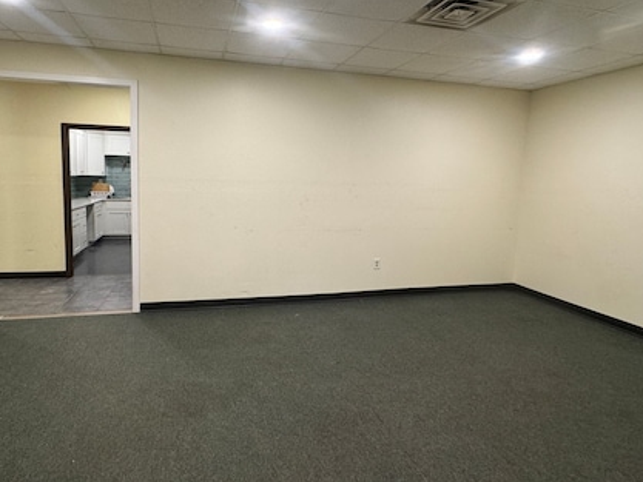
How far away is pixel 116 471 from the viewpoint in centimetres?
178

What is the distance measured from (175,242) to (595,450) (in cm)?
350

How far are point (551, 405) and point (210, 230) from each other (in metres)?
3.12

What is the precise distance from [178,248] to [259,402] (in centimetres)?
196

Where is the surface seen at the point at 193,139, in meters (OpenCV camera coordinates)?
(-1.30, -1.03, 3.57)

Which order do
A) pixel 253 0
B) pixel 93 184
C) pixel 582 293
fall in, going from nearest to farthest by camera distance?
pixel 253 0, pixel 582 293, pixel 93 184

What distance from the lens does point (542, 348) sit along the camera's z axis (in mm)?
3421

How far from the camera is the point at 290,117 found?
3861 millimetres

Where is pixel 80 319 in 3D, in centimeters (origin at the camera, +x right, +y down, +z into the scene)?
(-229, 73, 342)

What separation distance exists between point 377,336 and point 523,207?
290 cm

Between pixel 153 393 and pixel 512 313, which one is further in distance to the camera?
pixel 512 313

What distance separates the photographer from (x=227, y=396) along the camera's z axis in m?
2.43

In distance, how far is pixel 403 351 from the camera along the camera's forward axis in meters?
3.22

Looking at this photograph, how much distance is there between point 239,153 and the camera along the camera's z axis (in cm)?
375

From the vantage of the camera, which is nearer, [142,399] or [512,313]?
[142,399]

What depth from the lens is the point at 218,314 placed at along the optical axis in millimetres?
3742

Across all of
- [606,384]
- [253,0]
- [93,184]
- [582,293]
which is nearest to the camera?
[253,0]

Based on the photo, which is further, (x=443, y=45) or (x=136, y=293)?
(x=136, y=293)

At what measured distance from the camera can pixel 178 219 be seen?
3.67m

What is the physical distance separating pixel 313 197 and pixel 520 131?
2850 millimetres

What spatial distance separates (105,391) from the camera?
2.38 m

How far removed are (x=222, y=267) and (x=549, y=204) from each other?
12.8 ft

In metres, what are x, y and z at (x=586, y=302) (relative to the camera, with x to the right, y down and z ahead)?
(2.82, 0.63, 4.30)
